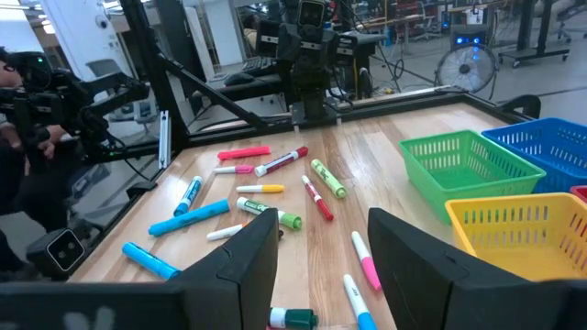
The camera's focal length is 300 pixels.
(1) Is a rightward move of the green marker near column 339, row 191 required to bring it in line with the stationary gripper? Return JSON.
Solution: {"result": false}
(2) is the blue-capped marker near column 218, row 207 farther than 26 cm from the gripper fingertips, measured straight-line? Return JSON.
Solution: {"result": true}
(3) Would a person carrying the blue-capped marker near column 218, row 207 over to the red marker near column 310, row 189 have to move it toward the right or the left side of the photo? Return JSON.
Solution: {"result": "right"}
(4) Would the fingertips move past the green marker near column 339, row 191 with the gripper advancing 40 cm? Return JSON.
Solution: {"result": true}
